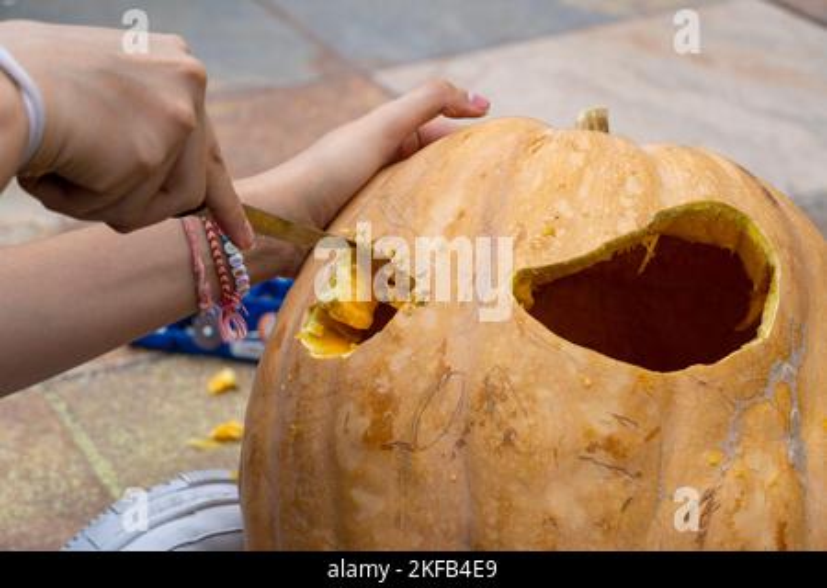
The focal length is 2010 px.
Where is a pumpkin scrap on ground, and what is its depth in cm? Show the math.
Position in the image: (219, 436)
Endpoints: (190, 445), (243, 427)
Apparent size = √((243 - 190)² + (445 - 427)²) = 56 px
Physical size ≈ 4.0 cm
Distance = focal length × physical size / apparent size = 2010 × 4.0 / 56 = 143.6 cm
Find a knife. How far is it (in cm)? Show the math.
Position in the image: (285, 228)
Endpoints: (245, 214), (353, 243)
Apparent size = √((353 - 245)² + (243 - 214)²) = 112 px
Physical size ≈ 5.7 cm
Distance = focal length × physical size / apparent size = 2010 × 5.7 / 112 = 102.3 cm
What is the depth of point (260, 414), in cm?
103.2
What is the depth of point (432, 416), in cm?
96.0
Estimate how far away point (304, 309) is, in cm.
103.1
